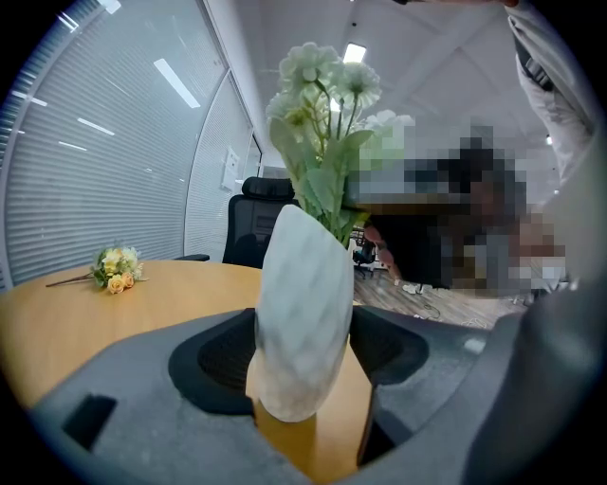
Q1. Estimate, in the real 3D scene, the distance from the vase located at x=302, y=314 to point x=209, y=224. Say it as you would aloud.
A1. sixty-four inches

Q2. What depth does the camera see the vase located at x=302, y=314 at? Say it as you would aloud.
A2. three inches

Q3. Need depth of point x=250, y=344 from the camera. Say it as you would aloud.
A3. three inches

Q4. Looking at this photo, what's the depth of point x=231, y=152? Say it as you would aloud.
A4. fifty-eight inches

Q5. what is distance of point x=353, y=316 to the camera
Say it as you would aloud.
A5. three inches

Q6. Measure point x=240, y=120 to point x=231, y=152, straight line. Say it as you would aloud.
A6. twenty inches

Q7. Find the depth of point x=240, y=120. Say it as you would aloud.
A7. fifty-seven inches

